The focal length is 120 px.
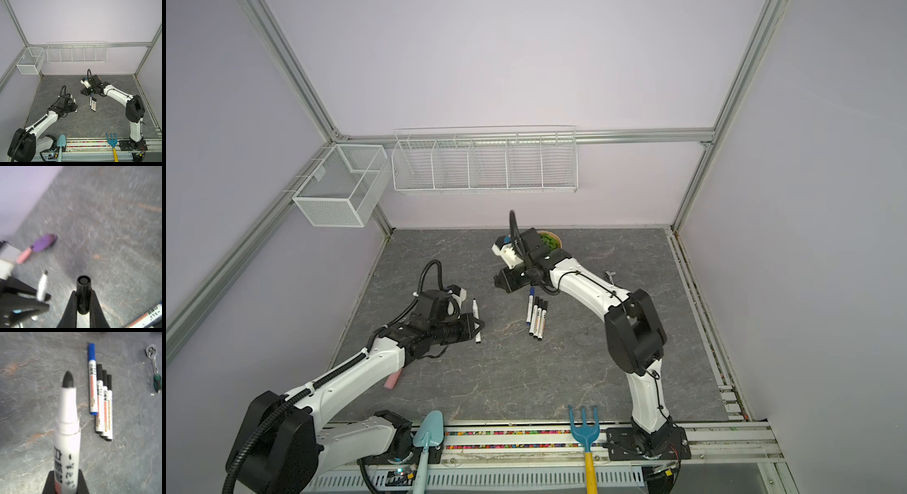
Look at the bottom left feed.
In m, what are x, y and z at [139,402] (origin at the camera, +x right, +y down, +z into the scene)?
(0.167, -0.028, 0.377)

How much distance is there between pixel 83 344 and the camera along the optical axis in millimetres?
248

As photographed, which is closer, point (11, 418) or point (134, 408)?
point (11, 418)

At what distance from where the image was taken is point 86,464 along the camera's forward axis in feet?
0.761

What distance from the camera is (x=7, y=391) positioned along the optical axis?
149 mm

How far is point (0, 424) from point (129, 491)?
32.0 centimetres

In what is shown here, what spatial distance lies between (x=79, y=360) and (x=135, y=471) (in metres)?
0.296

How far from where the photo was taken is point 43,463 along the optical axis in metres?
0.176

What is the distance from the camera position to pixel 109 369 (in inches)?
11.67

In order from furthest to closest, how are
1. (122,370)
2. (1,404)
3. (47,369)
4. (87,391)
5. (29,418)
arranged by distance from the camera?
(122,370) → (87,391) → (47,369) → (29,418) → (1,404)

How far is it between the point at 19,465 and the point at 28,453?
1.9 centimetres

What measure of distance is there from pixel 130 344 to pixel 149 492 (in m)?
0.401

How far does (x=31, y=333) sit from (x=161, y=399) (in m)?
0.478

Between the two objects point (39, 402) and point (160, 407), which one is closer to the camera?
point (39, 402)

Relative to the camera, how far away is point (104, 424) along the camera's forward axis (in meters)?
0.251

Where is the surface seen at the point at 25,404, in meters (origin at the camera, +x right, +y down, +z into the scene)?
(-0.082, -0.012, 0.164)

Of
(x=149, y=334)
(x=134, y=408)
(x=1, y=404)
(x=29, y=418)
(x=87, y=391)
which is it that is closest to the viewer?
(x=1, y=404)

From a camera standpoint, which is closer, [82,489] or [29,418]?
[82,489]

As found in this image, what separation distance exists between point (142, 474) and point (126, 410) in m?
0.173

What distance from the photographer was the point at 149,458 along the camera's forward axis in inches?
15.27

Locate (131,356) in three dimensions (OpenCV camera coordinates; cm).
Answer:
(14.3, -15.3, 36.8)

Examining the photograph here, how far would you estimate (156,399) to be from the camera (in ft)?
1.485

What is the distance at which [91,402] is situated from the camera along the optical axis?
0.793 ft
